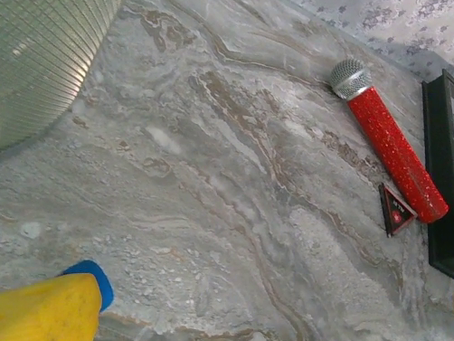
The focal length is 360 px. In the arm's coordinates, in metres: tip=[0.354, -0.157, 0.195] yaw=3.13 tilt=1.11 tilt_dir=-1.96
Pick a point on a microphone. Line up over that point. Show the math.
Microphone: pixel (392, 154)
Going straight down, the gripper lands at: (105, 334)
Offset right in the image ≈ 0.284 m
Offset up in the image ≈ 0.214 m
Image right, in the arm's axes = (cos(yaw), sin(yaw)) = (cos(3.13), sin(3.13)) = (-1.000, 0.012)
Image up, in the arm's axes = (-sin(yaw), cos(yaw)) = (-0.012, -1.000)
Move = offset right * image right + offset up * image up = 0.284 * (-1.000, 0.012) + 0.214 * (-0.012, -1.000) = (-0.287, -0.211) m
Goal = tip + move = (0.354, -0.157) + (-0.287, -0.211) = (0.067, -0.368) m
Distance to move = sqrt((-0.287)^2 + (-0.211)^2) = 0.356 m
Lined up already (within 0.02 m)? 0.356 >= 0.02, so no
